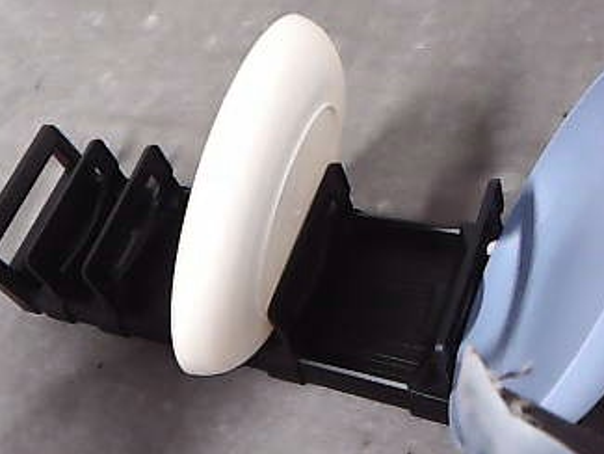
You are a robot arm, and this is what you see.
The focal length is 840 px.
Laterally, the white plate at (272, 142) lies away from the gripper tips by 4.2 centimeters right.
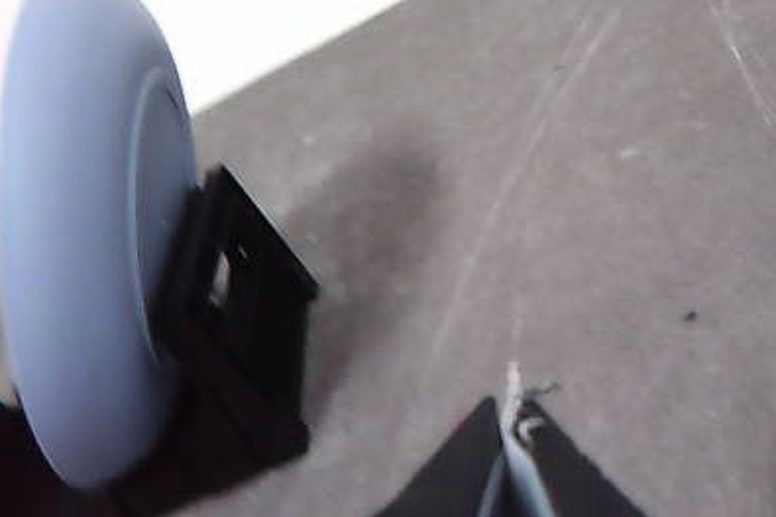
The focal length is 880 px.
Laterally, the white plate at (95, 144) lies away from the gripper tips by 12.9 centimeters left.
